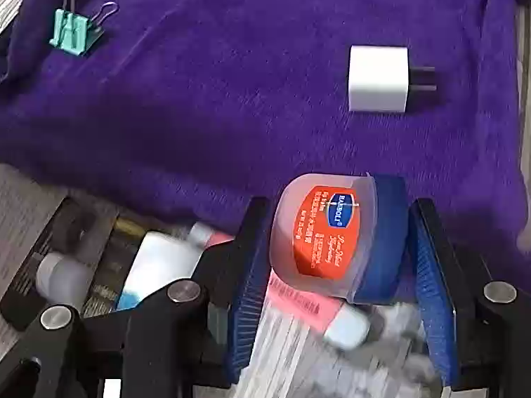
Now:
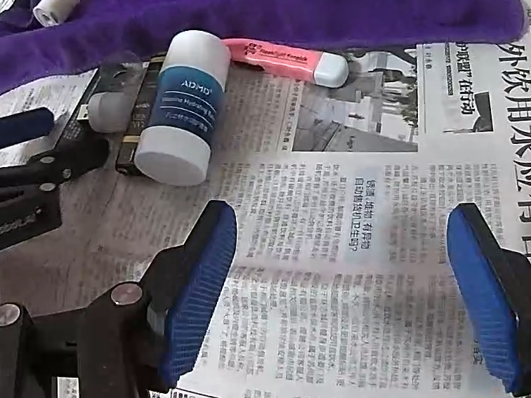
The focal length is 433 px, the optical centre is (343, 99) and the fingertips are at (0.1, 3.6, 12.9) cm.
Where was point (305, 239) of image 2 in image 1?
out of view
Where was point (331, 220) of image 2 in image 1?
out of view
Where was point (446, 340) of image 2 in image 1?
out of view
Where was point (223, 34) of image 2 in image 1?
[219, 224]
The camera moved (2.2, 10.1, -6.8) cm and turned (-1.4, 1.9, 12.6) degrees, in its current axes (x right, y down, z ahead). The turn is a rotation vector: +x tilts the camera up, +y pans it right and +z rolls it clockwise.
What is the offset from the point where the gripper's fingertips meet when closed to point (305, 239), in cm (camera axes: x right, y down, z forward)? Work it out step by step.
In image 1: out of view, so can't triangulate
Depth by eye ≈ 17.8 cm
Right of the camera ≈ -1.6 cm
Down from the camera ≈ 6.0 cm
From the fingertips = (right, down, depth) - fingertips = (-1.6, 6.0, 17.8) - (0.1, 3.6, 12.9) = (-1.7, 2.4, 4.9) cm
Would closing now pinch that exact spot? no
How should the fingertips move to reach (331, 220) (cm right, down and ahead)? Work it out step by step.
In image 1: out of view, so can't triangulate
Depth by eye ≈ 18.2 cm
Right of the camera = (x - centre x) * depth / focal length = (331 - 343) * 18.2 / 433 = -0.5 cm
Down from the camera = (y - centre y) * depth / focal length = (220 - 99) * 18.2 / 433 = 5.1 cm
From the fingertips = (right, down, depth) - fingertips = (-0.5, 5.1, 18.2) - (0.1, 3.6, 12.9) = (-0.6, 1.5, 5.3) cm
Would closing now pinch that exact spot? no
